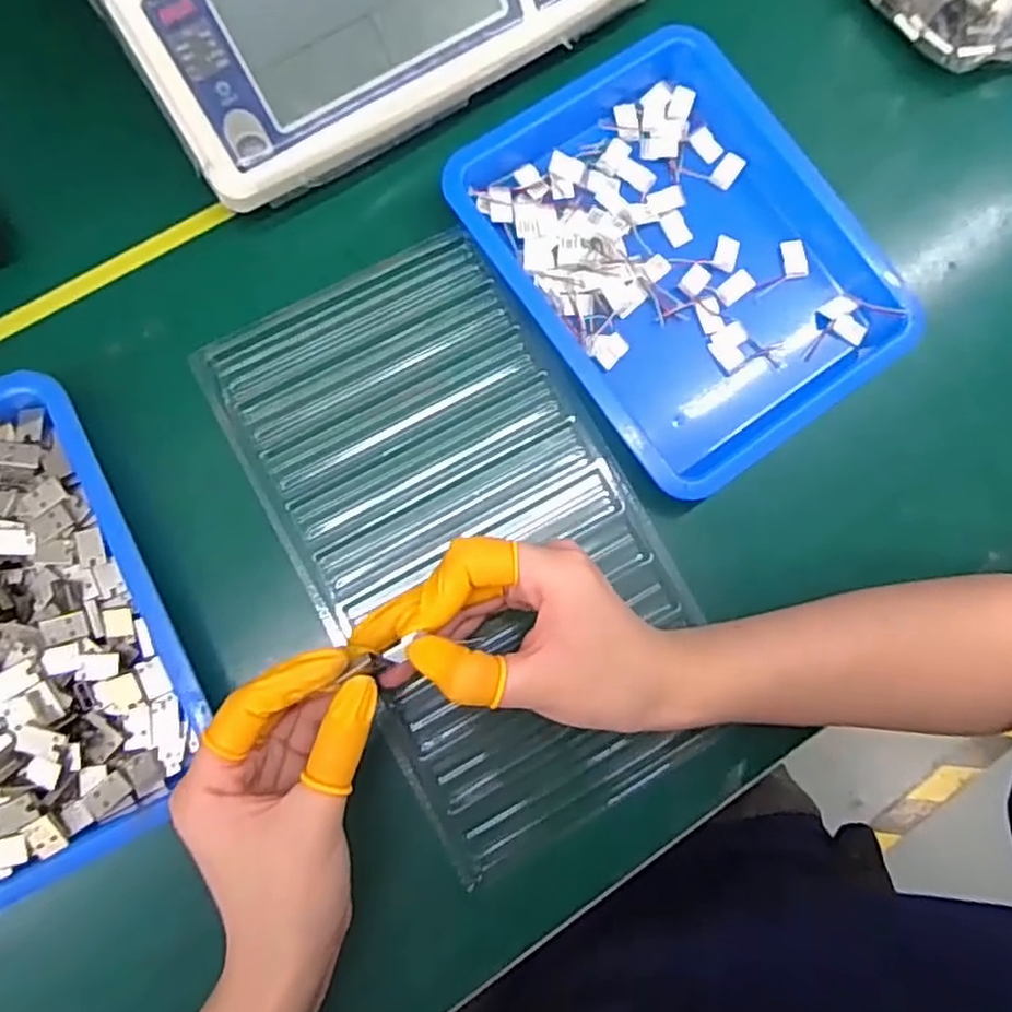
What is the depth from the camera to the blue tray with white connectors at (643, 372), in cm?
39.1
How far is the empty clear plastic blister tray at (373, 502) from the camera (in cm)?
37.4
